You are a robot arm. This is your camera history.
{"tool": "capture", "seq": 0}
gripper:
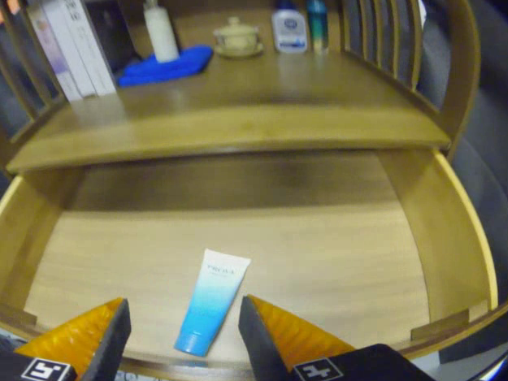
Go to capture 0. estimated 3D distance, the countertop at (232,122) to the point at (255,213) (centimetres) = 15.3
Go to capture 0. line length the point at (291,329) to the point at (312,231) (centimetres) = 21.4
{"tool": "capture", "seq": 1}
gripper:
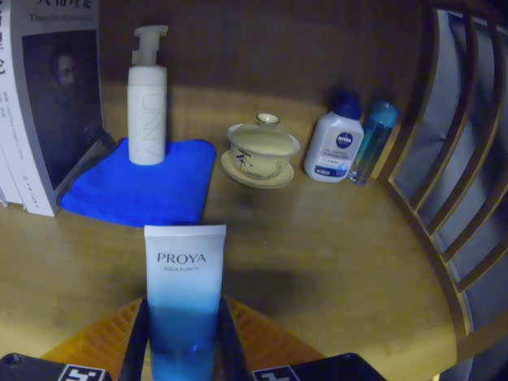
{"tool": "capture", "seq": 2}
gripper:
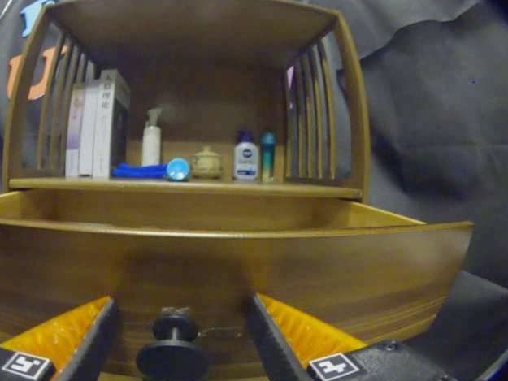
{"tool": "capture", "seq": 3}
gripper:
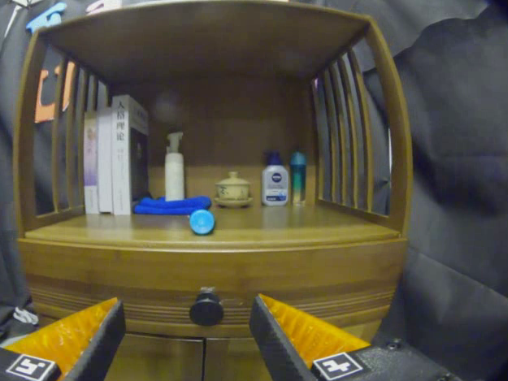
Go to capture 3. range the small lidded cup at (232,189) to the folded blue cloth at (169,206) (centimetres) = 14.5
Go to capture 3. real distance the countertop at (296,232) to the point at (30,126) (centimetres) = 42.2
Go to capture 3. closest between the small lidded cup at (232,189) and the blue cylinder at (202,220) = blue cylinder
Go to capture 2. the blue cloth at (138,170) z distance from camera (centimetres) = 49.3
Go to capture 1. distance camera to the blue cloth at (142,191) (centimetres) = 20.7
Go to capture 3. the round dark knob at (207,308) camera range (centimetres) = 25.7
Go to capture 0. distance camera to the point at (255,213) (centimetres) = 33.6
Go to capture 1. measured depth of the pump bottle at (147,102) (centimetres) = 23.0
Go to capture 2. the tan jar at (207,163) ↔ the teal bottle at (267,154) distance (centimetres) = 16.8
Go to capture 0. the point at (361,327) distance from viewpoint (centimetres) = 23.1
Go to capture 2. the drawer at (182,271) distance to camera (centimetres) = 13.1
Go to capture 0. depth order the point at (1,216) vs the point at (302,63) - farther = point at (302,63)
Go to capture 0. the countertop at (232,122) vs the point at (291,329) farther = countertop at (232,122)
